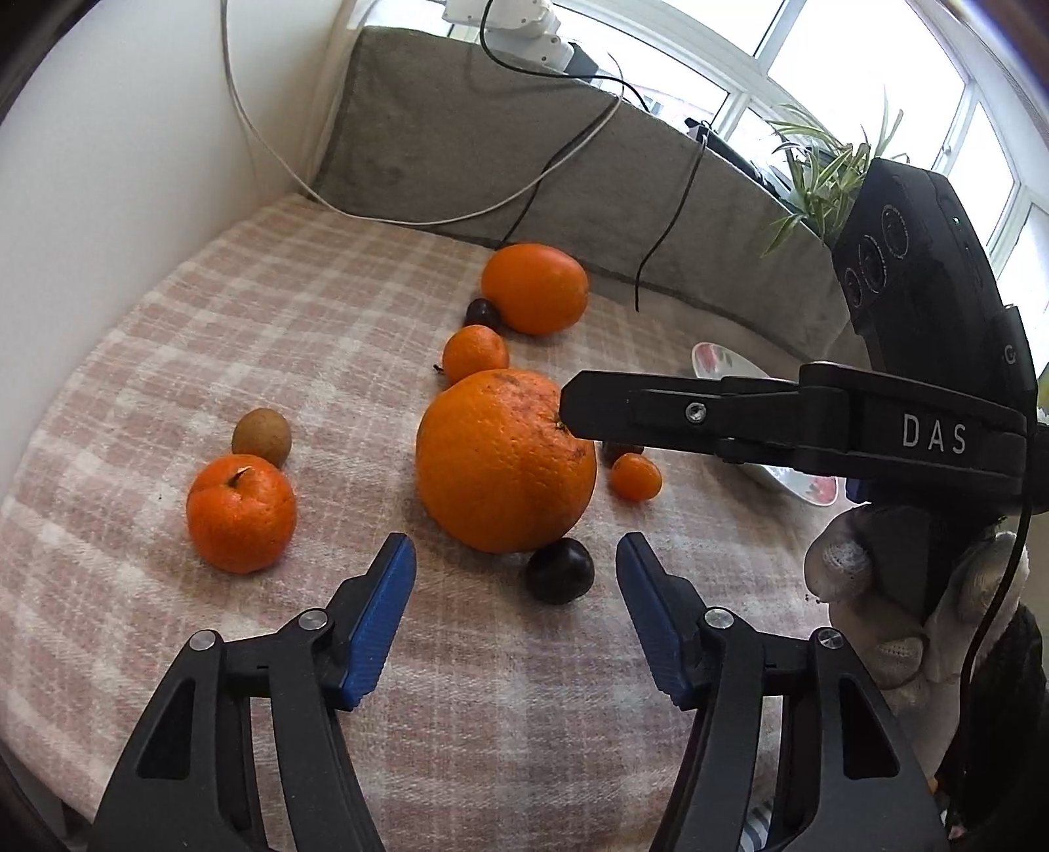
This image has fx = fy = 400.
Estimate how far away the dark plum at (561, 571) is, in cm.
15.6
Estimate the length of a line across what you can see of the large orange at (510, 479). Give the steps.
Physical span: about 6.8 cm
Opposite edges: (452, 385), (550, 542)
Apparent span = sqrt((550 - 452)^2 + (542 - 385)^2) = 185 px
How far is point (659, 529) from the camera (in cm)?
20.2
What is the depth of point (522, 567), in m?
0.160
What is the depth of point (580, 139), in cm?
29.6
